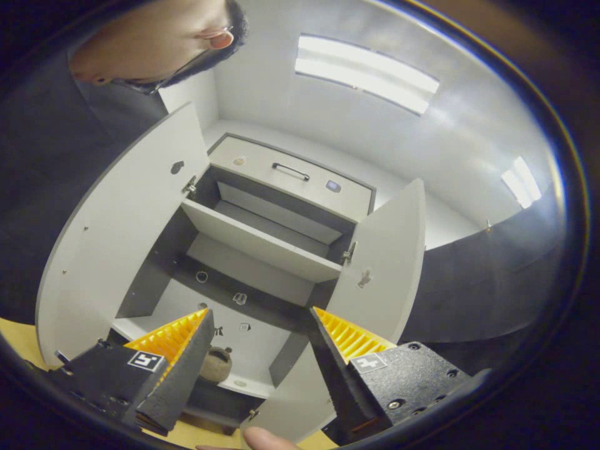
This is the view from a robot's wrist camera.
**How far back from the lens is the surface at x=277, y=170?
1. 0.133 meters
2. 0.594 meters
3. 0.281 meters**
2

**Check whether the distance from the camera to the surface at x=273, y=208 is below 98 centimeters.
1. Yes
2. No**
1

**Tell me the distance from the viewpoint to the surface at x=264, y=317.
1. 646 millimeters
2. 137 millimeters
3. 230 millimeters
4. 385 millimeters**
1

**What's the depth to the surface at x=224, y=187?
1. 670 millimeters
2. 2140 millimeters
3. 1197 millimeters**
1

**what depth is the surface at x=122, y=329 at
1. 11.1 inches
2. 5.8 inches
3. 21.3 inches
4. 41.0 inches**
1

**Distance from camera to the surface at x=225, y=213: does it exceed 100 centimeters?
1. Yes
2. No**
2

